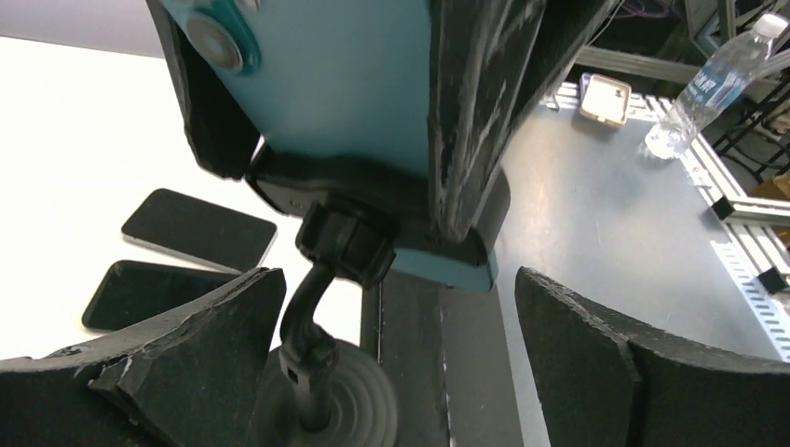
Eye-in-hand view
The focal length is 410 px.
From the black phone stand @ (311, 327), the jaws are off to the right as seen in the photo.
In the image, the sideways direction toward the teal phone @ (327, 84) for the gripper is left.
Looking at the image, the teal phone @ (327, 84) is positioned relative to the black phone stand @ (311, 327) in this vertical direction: up.
